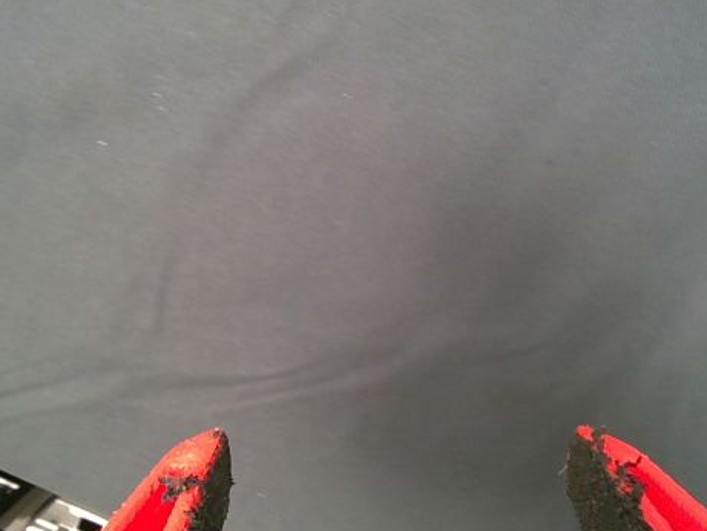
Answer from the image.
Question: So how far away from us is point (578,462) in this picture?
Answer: 8.7 cm

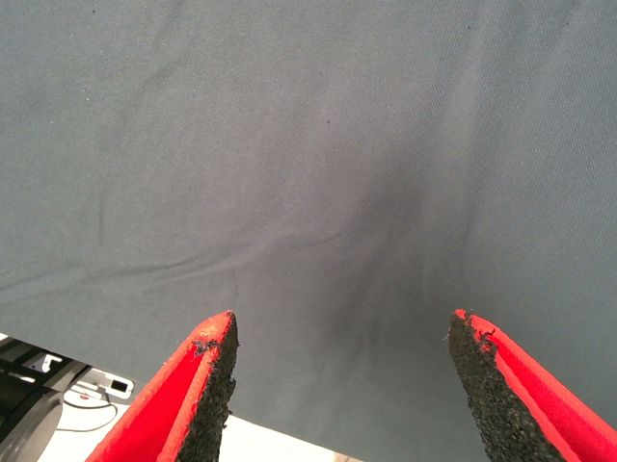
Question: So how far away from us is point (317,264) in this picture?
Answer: 20.9 cm

